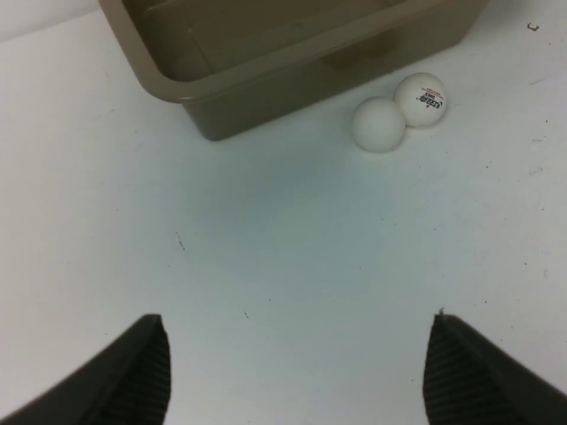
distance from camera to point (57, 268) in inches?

14.5 inches

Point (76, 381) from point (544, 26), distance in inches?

20.0 inches

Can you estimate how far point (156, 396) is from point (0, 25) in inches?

18.7 inches

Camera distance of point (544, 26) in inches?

18.7 inches

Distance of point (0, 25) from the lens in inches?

18.6 inches

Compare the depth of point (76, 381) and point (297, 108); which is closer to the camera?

Point (76, 381)

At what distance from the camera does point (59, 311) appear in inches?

13.9 inches

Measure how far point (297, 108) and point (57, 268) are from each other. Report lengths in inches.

8.4 inches

